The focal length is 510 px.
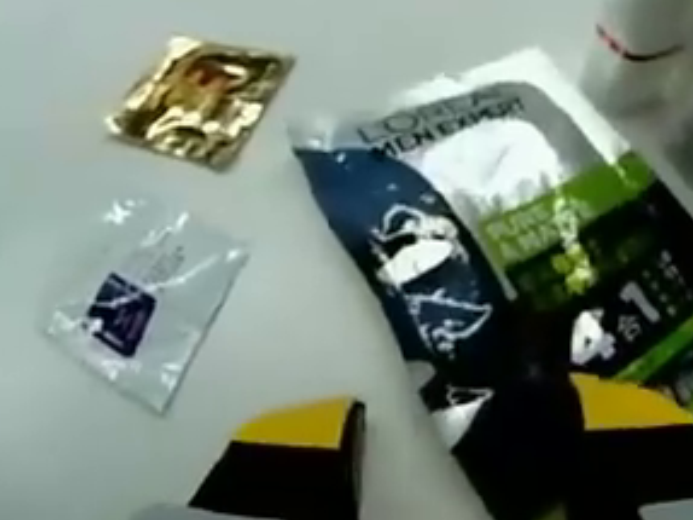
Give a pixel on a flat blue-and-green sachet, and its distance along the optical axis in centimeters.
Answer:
(530, 267), 15.5 centimeters

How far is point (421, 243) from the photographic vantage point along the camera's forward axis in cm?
16.2

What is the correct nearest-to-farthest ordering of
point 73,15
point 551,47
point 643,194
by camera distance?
point 643,194
point 551,47
point 73,15

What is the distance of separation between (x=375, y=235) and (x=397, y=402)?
53 mm

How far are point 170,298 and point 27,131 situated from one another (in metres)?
0.12

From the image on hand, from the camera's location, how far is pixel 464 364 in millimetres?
145

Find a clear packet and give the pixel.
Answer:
(143, 298)

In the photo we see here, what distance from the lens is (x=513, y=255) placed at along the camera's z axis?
0.518 feet

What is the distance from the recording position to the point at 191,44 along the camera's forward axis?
0.22 metres

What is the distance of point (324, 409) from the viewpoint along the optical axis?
0.11 meters

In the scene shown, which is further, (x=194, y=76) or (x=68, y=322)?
(x=194, y=76)

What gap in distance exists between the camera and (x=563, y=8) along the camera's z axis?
0.726 ft

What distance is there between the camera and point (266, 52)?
0.21 m

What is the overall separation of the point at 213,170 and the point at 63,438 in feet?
0.37

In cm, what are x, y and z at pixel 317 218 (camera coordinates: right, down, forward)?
(-1.0, -1.4, 17.6)

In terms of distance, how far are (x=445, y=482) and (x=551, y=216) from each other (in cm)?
9.4

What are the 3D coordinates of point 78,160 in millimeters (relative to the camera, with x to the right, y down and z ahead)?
(-116, -35, 195)

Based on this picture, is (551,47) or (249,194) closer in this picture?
(249,194)

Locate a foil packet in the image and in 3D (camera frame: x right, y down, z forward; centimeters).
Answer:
[204, 97], at (-6.2, -6.5, 20.3)

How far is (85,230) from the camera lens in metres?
0.18
